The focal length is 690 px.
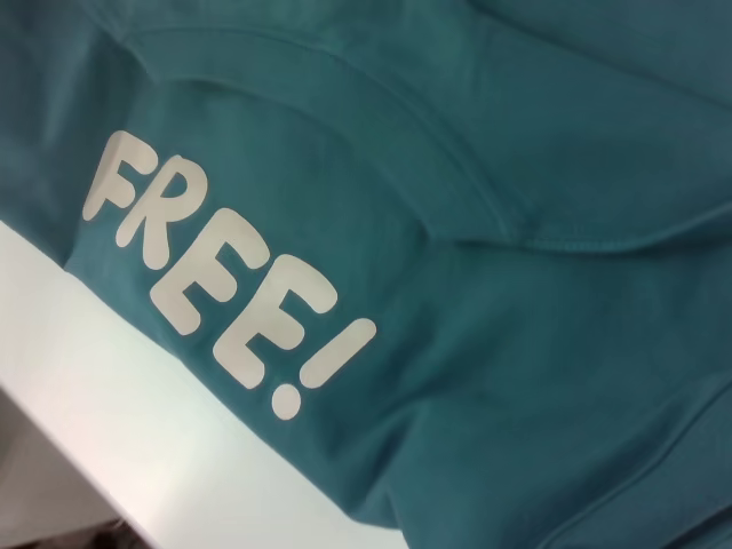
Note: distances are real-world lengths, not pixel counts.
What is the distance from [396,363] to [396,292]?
0.088 feet

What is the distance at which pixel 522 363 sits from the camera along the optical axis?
0.24 meters

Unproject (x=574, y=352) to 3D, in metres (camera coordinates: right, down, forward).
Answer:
(0.069, 0.026, 0.238)

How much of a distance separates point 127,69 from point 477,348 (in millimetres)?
219

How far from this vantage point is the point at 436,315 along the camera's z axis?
25.6cm

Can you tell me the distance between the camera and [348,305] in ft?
0.88

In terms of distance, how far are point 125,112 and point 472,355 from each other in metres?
0.21

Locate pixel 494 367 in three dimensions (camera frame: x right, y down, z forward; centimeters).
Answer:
(4.3, 3.2, 24.7)

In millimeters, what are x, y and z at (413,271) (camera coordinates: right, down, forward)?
(15, -2, 263)

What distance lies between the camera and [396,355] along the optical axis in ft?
0.85

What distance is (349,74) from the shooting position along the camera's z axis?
28.4 cm

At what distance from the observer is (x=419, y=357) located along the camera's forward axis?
0.843ft

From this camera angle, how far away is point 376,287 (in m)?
0.27

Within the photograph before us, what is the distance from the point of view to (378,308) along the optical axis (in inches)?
10.42

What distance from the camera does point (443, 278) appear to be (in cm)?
25.8
